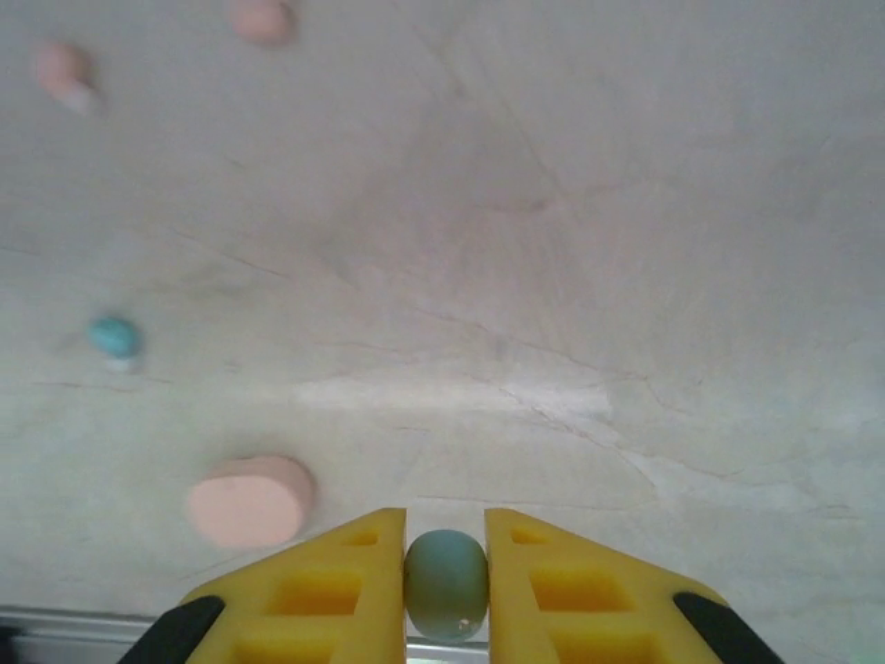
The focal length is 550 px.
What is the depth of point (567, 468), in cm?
25.8
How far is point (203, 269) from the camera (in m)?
0.25
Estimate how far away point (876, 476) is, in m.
0.24
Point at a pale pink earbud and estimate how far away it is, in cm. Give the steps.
Location: (62, 68)
Edge pixels: (57, 100), (82, 50)
Apparent size = √((82 − 57)² + (100 − 50)²) = 56 px
True size ≈ 2.3 cm
Distance = focal length × true size / apparent size = 550 × 2.3 / 56 = 22.6 cm
